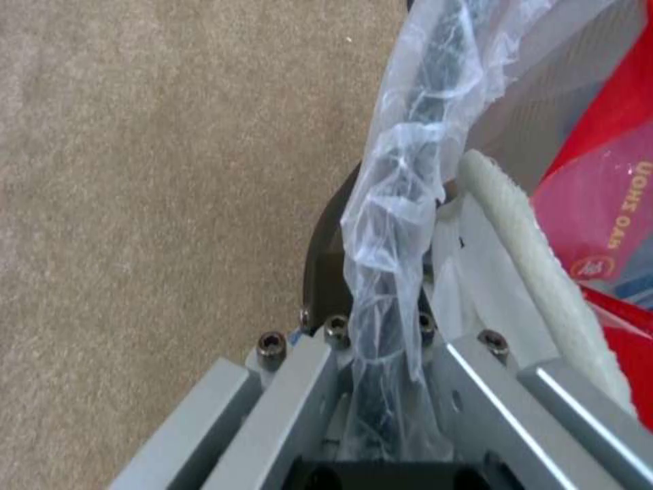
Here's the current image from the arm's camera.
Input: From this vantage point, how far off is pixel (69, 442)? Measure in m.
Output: 0.328m.
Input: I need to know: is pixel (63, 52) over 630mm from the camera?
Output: Nope.
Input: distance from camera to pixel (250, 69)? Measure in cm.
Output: 46.0cm.
